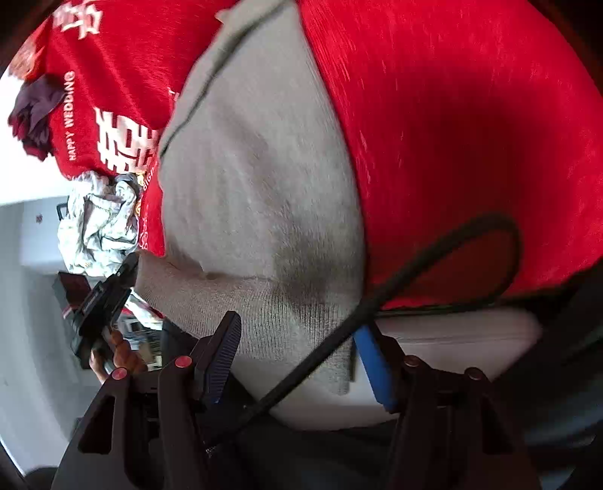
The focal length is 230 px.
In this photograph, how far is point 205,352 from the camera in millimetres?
81

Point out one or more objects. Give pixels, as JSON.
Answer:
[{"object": "black cable", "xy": [415, 271]}]

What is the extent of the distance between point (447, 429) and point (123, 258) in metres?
1.218

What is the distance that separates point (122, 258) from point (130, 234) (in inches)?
6.34

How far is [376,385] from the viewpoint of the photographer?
7.8 centimetres

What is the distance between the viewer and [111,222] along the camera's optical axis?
0.761 meters

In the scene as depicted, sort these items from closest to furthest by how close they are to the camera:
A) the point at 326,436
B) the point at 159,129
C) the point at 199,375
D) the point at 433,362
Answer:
1. the point at 199,375
2. the point at 433,362
3. the point at 326,436
4. the point at 159,129

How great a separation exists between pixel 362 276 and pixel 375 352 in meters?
0.071

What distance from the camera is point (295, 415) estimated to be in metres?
0.225

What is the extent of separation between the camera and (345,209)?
0.148 meters

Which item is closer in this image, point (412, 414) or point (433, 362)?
point (412, 414)

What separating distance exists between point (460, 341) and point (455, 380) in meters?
0.076

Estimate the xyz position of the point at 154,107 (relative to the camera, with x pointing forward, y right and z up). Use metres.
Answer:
(0.461, -0.400, 0.421)

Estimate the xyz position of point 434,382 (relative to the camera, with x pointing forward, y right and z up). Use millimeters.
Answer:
(61, 47, -43)

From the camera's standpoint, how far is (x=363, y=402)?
0.168 metres

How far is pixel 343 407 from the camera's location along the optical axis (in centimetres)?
18.3

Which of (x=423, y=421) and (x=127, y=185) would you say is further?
(x=127, y=185)

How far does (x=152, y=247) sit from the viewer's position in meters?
0.615
